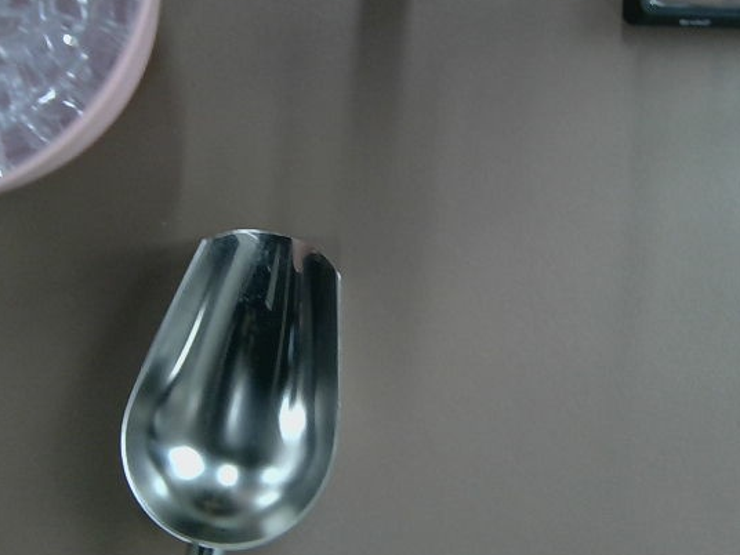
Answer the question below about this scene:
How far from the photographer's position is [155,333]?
1.076 feet

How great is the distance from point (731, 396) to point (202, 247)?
296 mm

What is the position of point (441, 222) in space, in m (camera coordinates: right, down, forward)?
(0.038, -0.029, 0.341)

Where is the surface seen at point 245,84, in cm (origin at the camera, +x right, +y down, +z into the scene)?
(-6.5, -10.0, 33.0)

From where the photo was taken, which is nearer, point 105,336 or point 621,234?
point 105,336

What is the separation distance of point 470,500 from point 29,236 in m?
0.269

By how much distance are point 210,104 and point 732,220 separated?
0.289 metres

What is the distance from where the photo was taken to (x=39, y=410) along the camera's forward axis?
1.061 ft

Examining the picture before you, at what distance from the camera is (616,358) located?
0.352 meters

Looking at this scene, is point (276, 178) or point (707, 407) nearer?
point (276, 178)

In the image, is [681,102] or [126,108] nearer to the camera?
[126,108]

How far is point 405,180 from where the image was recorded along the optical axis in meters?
0.339

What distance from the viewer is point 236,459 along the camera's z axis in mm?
304

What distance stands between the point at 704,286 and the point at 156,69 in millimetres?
315

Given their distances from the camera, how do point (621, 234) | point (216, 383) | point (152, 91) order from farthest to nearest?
point (621, 234)
point (152, 91)
point (216, 383)

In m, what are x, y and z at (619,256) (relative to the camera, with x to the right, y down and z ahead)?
(0.135, -0.012, 0.350)

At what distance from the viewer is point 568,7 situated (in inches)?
13.58

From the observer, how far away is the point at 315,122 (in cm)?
33.4

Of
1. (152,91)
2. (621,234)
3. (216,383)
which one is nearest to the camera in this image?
(216,383)

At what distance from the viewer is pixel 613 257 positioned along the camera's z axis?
35.0 centimetres

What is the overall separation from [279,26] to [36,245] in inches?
6.64

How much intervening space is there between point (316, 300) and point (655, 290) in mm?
184

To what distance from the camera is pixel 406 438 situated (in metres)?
0.342
